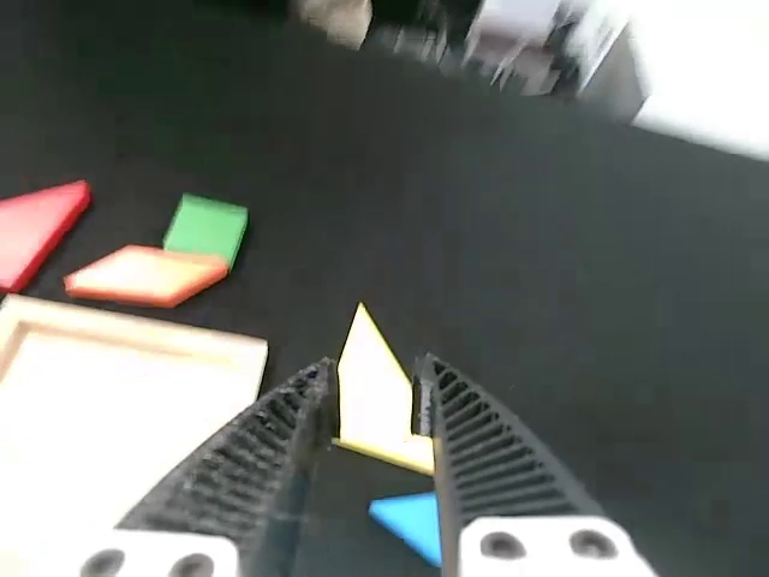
- the green square at (x=207, y=227) measured width: 37 mm.
- the yellow triangle at (x=375, y=387) depth from viewpoint: 263 mm.
- depth to the green square at (x=207, y=227): 292 mm.
- direct distance the small blue triangle at (x=410, y=516)–the green square at (x=207, y=227): 176 mm.
- sensor-to-small blue triangle at (x=410, y=516) distance: 238 mm.
